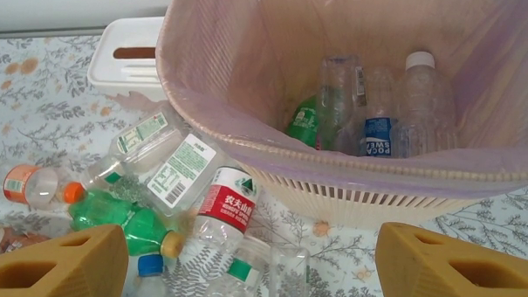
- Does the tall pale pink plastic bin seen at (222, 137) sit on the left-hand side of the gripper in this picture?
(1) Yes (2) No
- 1
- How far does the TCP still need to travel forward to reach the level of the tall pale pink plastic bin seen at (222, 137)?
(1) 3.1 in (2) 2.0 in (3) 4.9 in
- 1
